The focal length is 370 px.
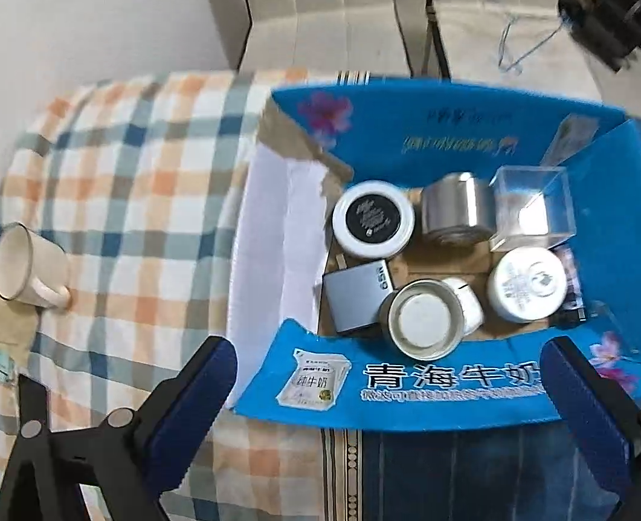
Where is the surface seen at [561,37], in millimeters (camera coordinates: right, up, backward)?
(606, 580, -677)

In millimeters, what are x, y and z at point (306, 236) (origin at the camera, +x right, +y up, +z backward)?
(-12, 20, -307)

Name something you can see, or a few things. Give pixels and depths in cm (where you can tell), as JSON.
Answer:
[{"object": "black-lidded white jar", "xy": [373, 219], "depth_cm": 29.9}, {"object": "checked cloth", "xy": [130, 182], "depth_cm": 37.1}, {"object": "white printed jar", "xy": [527, 285], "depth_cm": 25.5}, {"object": "cream mug", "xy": [31, 270]}, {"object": "grey case", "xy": [360, 297], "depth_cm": 28.0}, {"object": "silver tin", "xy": [457, 207], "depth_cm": 26.3}]

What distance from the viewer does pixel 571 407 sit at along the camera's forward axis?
7.9 centimetres

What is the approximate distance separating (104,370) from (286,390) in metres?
0.231

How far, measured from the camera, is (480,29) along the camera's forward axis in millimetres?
709

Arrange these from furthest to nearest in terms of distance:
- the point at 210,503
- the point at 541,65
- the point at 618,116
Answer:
the point at 541,65 > the point at 210,503 > the point at 618,116

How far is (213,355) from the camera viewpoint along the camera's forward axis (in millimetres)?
103

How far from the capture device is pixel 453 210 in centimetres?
26.4

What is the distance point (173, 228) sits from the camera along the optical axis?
0.352 meters

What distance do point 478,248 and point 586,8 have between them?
5.611ft

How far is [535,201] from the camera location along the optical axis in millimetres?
284

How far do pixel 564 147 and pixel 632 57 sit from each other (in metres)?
1.745

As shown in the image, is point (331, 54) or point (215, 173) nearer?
point (215, 173)

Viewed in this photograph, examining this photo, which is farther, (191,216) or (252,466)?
(191,216)

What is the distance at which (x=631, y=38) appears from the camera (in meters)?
0.926

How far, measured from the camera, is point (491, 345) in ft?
0.892

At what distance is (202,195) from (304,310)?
159 mm
